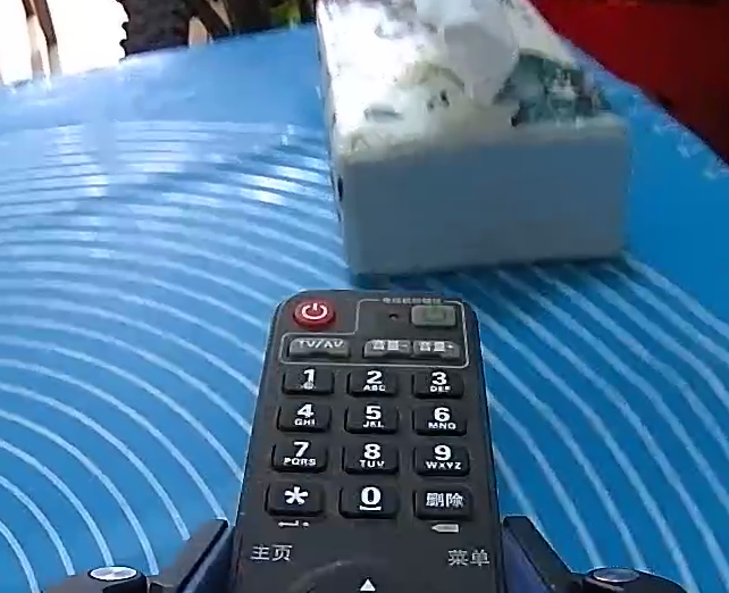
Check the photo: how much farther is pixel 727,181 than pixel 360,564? Around 0.205 m, I think.
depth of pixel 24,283 The depth is 0.281 m.
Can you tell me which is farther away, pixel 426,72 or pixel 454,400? Pixel 426,72.
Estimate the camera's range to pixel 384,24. Its depth is about 0.306 m.
